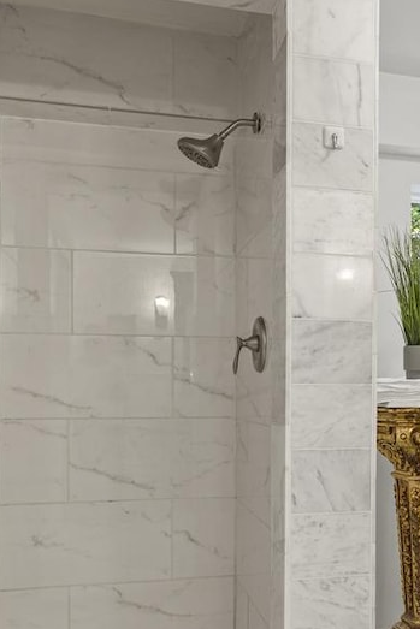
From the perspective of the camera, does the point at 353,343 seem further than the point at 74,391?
No

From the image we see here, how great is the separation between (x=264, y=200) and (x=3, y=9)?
1.19 meters

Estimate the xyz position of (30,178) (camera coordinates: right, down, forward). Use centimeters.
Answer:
(-62, -47, 254)

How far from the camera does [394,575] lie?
9.23ft

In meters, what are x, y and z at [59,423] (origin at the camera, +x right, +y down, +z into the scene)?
(-0.53, 0.40, 2.50)

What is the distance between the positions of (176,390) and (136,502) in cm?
44

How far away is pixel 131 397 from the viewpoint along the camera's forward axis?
2.57 meters

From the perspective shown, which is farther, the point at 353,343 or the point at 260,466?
the point at 260,466

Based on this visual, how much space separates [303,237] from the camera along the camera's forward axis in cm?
172

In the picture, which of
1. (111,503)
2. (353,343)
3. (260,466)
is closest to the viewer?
(353,343)

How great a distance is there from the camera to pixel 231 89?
267 cm

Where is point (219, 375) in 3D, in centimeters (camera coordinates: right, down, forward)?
(4, 24, 262)

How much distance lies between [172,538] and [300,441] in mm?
1070

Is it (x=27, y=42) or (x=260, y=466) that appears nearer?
(x=260, y=466)

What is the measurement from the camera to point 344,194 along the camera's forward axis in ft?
5.72

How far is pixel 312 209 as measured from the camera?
173 centimetres

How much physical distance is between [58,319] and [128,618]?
1.12m

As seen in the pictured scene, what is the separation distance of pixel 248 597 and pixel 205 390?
0.77 metres

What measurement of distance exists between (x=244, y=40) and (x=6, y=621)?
2228 millimetres

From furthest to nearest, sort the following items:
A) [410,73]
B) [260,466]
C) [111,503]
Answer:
[410,73]
[111,503]
[260,466]

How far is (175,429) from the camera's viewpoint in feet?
8.47

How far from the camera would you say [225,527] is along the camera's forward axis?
8.43 feet

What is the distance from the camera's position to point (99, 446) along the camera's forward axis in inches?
99.5
